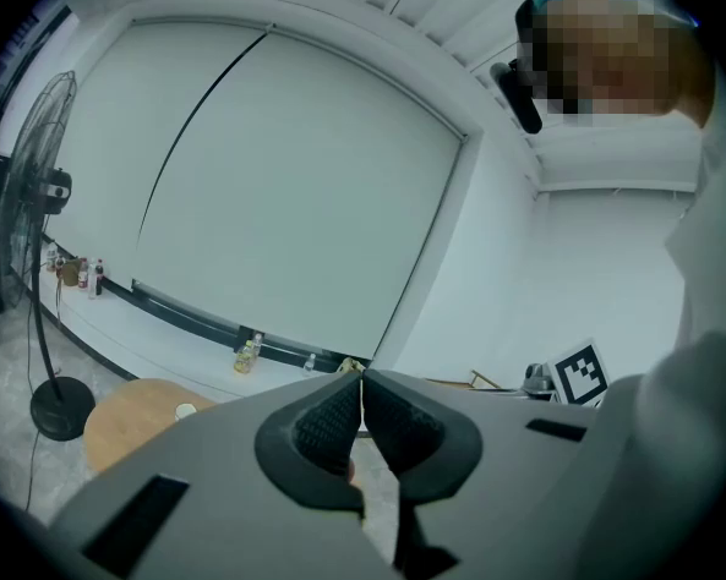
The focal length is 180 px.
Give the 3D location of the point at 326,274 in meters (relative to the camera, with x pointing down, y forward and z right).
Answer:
(-0.091, 1.083, -0.219)

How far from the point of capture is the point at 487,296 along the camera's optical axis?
1.352 meters

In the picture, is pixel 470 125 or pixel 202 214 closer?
pixel 202 214

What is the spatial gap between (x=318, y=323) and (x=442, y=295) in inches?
32.23

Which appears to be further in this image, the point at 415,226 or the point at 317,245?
the point at 415,226

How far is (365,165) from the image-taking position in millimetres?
1006

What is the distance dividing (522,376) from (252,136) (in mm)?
3236

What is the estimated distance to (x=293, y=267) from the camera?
3.309 ft

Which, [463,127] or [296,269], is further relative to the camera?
[463,127]

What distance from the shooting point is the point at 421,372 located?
4.155 ft

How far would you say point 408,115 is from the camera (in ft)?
3.302

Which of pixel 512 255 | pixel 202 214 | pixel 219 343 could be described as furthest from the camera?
pixel 512 255

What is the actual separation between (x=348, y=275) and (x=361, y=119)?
1.030 m

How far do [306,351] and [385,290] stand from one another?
0.763 m

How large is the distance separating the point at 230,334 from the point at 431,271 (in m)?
1.414

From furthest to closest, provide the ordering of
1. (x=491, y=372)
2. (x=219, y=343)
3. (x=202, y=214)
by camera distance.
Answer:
(x=491, y=372), (x=219, y=343), (x=202, y=214)

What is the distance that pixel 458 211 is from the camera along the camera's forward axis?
109.7cm

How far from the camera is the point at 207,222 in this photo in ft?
2.588

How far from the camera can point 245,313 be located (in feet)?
3.174

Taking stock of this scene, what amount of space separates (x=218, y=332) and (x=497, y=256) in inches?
85.07

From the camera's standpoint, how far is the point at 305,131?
0.842 m

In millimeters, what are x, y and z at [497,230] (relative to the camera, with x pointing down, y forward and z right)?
(-466, 1249, 1076)

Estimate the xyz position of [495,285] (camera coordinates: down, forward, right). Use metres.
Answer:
(-0.028, 1.360, 1.104)
